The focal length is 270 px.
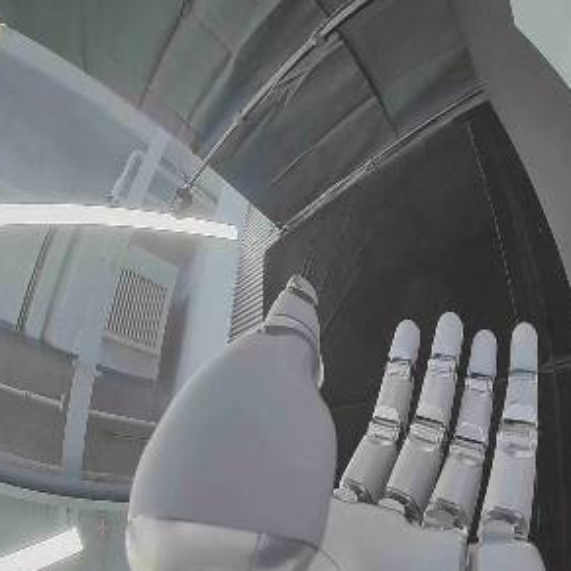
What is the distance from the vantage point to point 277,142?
1233 millimetres

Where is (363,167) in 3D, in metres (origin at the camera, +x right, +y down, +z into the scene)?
(0.350, -0.449, 1.185)

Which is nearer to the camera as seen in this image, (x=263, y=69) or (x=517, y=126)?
(x=517, y=126)

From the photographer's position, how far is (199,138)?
1.20 metres

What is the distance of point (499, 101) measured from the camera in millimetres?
453

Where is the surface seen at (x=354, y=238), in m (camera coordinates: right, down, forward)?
(0.269, -0.156, 1.046)

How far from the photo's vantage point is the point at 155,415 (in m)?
1.82

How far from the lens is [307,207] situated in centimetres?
142.0

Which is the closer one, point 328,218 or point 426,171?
point 426,171

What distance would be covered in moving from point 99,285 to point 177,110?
1.24m

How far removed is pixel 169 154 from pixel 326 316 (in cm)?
230.4

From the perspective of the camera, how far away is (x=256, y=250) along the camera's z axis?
164.0 cm

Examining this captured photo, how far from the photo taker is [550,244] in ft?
1.72

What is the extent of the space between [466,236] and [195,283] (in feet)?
6.59

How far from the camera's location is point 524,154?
0.40m

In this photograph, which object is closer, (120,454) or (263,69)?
(263,69)

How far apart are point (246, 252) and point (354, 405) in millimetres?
1154

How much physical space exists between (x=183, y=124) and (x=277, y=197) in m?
0.56

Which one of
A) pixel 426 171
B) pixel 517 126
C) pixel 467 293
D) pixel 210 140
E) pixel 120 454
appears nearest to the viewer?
pixel 517 126

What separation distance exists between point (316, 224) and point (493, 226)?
2.498ft

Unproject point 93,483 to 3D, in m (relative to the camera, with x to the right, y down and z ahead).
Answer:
(-1.345, 0.976, 1.346)

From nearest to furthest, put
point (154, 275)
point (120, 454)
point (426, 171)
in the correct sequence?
point (426, 171) → point (120, 454) → point (154, 275)

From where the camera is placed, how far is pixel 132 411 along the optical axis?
174.1 centimetres
